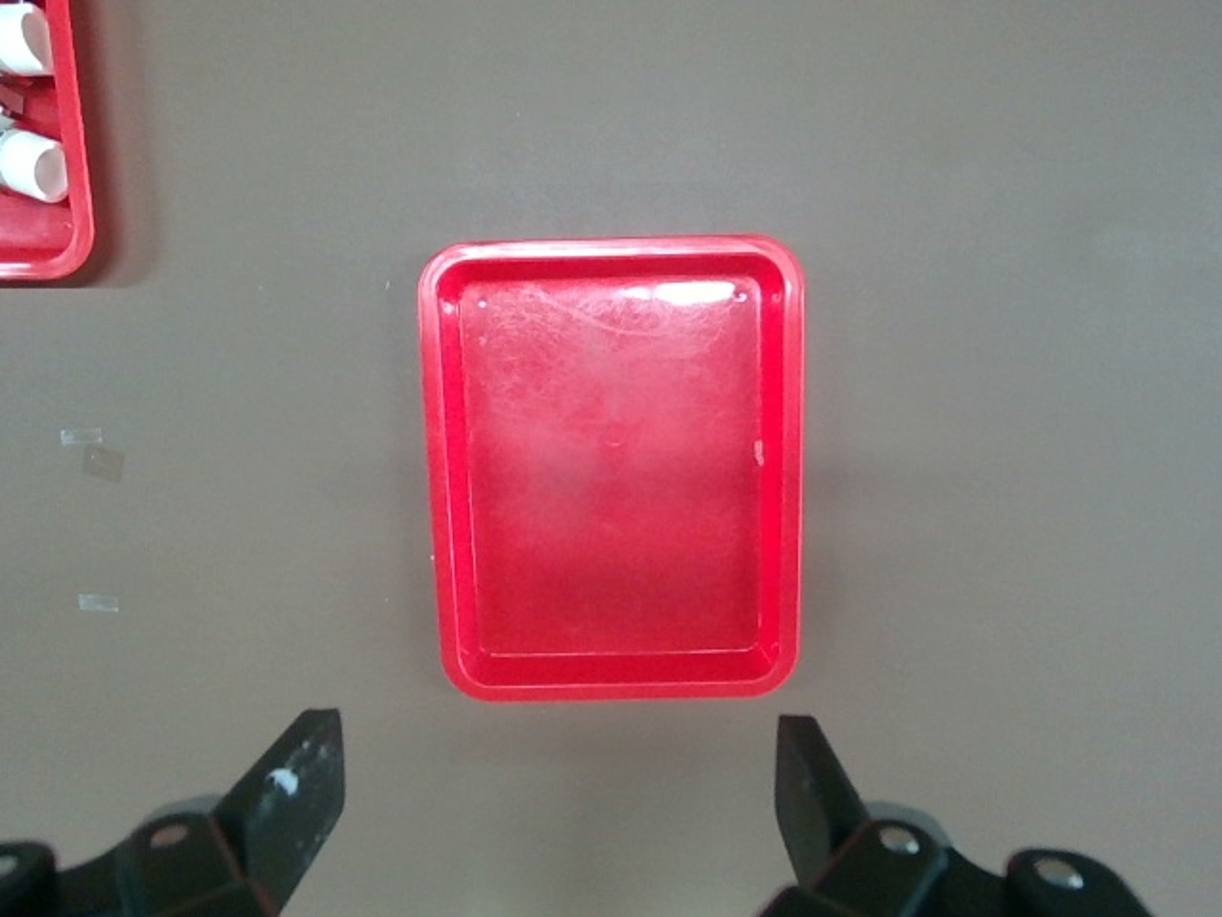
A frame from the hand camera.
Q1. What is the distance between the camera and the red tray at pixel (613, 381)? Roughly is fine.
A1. around 54cm

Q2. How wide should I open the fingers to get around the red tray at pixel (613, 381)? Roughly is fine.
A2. around 27cm

